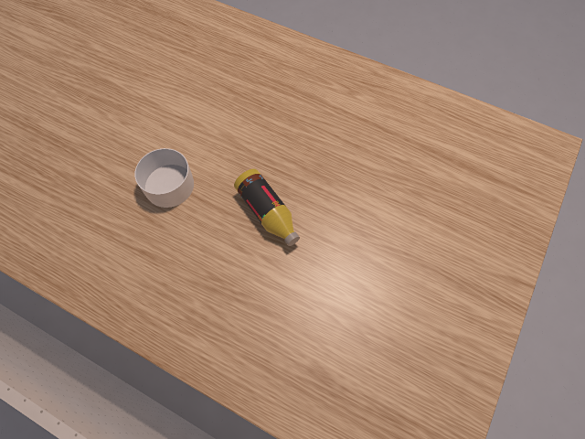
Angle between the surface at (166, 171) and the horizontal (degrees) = 0
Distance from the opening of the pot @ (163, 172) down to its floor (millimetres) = 62
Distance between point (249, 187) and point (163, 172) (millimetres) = 231
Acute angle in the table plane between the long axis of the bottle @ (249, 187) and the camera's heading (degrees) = 33
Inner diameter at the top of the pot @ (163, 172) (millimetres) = 112
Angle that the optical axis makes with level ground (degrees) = 64
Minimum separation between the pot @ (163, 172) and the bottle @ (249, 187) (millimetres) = 98
